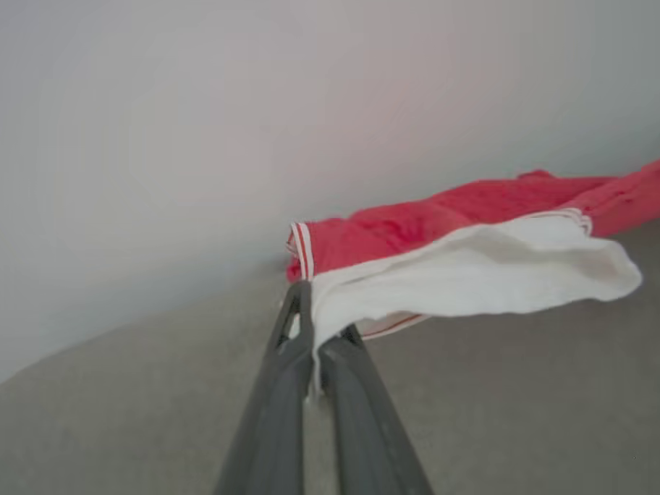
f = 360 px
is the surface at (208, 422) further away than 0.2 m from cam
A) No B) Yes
B

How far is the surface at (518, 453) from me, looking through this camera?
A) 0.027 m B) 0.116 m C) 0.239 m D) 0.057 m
C

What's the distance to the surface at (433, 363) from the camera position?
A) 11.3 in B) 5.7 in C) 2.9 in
A

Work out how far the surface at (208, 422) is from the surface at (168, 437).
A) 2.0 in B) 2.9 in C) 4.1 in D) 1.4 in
D

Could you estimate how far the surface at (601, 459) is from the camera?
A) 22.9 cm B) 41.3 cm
A

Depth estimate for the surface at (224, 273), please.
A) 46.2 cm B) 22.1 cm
A

